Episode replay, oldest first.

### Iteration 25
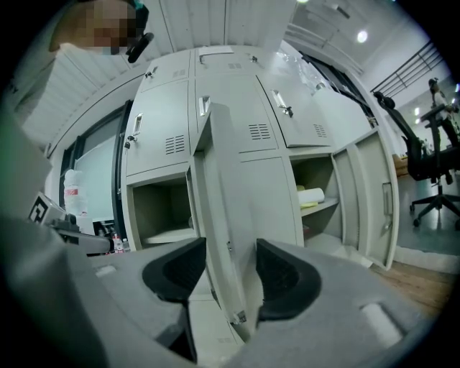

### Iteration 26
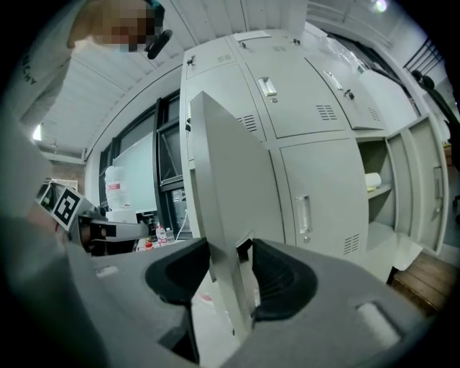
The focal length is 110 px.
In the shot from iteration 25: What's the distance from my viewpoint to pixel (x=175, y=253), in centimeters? 6.6
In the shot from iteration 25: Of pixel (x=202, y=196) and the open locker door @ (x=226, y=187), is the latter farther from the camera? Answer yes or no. no
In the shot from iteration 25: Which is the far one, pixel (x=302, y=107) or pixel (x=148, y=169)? pixel (x=302, y=107)
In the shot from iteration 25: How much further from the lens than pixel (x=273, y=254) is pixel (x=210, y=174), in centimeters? 8.7
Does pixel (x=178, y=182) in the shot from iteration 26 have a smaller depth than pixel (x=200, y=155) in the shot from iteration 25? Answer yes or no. no
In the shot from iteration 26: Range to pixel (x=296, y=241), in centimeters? 26.6
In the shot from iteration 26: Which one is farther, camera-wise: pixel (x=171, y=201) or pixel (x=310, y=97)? pixel (x=171, y=201)
